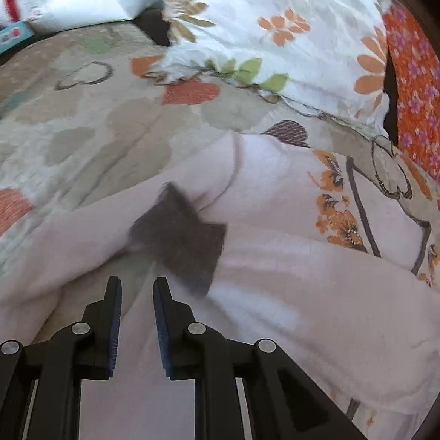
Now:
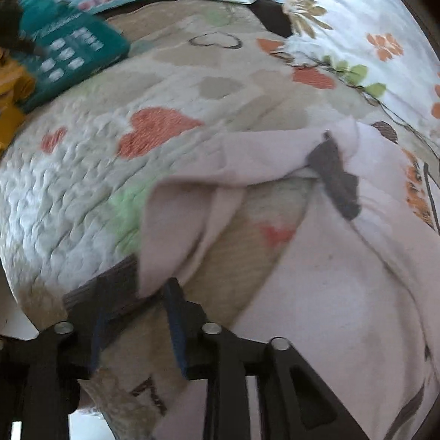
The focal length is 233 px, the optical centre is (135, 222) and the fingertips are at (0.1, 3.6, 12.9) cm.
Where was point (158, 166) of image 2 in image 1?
out of view
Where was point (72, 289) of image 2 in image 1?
out of view
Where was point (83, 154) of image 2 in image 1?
out of view
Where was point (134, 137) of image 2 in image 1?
out of view
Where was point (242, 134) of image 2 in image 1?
[65, 216]
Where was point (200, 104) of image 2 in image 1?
[41, 175]
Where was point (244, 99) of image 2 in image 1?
[87, 155]
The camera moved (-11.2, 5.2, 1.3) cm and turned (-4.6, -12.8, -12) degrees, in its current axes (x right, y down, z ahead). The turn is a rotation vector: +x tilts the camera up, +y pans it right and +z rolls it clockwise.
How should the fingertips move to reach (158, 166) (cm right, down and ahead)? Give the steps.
In image 1: out of view, so can't triangulate
Depth by eye ~ 20.0 cm
Right of the camera ~ 2.1 cm
Down from the camera ~ -5.0 cm
Offset = (right, down, depth) - fingertips = (2.1, -5.0, 20.0) - (0.1, 3.6, 12.9) = (2.0, -8.6, 7.1) cm
Would the fingertips close on that exact spot? no
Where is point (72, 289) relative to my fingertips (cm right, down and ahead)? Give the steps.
In image 1: out of view, so can't triangulate
Depth by eye ~ 17.2 cm
Right of the camera ~ -4.9 cm
Down from the camera ~ 5.2 cm
Offset = (right, down, depth) - fingertips = (-4.9, 5.2, 17.2) - (0.1, 3.6, 12.9) = (-5.0, 1.6, 4.3) cm
Would the fingertips close on that exact spot? no
